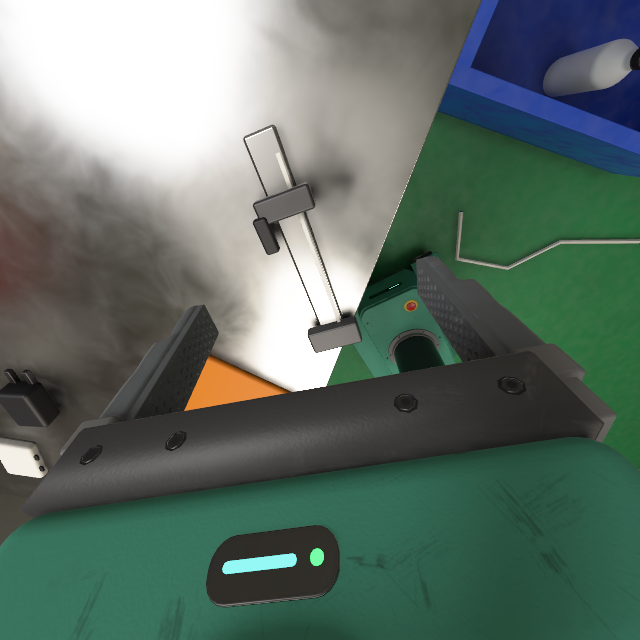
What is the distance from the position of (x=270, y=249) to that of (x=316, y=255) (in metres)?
0.05

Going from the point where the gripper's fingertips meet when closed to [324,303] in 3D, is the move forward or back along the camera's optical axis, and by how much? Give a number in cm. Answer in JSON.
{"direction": "forward", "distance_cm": 17.2}

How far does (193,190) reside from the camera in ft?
0.89

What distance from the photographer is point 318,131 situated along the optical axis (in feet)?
0.80

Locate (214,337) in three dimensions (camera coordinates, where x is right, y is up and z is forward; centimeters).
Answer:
(-5.7, -0.9, 15.4)

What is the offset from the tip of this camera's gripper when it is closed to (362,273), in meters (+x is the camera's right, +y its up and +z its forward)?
(0.051, 0.039, 0.160)

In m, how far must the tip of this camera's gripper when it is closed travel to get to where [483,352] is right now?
0.09

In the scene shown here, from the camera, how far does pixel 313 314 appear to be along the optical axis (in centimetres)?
34.2

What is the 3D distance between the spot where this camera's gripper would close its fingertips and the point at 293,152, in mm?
169

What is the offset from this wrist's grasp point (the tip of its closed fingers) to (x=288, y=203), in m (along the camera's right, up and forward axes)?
(-0.023, 0.092, 0.102)

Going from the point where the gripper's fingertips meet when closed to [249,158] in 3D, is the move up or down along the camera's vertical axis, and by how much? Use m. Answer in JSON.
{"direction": "up", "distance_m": 0.132}

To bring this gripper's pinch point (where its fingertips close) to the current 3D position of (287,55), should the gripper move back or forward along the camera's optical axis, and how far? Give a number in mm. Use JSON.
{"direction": "forward", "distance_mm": 65}

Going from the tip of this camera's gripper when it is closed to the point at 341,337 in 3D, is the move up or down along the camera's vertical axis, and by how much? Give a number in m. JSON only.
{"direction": "down", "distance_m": 0.032}

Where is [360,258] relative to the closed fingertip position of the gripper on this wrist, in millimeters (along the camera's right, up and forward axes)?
(48, 54, 151)

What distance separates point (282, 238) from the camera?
29.3 centimetres

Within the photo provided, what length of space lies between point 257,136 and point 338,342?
0.22 meters

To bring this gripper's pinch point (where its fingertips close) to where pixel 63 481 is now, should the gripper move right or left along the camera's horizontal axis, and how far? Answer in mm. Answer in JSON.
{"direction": "left", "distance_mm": 50}

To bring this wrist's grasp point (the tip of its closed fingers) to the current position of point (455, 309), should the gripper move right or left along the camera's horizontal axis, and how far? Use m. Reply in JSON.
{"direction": "right", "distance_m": 0.054}

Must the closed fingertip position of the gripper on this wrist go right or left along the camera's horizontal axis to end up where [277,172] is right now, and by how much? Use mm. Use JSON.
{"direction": "left", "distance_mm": 33}

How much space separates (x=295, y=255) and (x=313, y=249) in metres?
0.02
